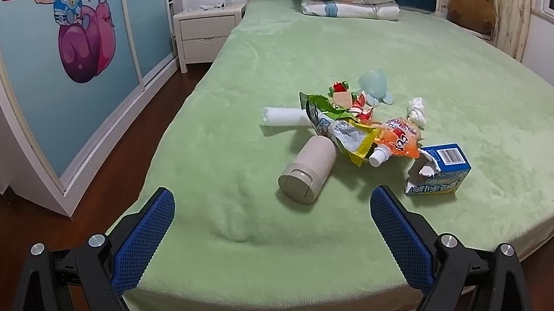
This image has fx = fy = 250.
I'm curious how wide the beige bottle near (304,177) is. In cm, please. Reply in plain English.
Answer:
4.3 centimetres, roughly.
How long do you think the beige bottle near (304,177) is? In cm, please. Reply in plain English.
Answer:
I'd guess 8.7 centimetres.
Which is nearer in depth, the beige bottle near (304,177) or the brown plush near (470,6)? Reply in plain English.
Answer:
The beige bottle, by the look of it.
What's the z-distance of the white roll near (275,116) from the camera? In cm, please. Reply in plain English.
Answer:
Its depth is about 39.0 centimetres.
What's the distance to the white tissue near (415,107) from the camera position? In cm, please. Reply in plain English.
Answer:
That's 41.7 centimetres.
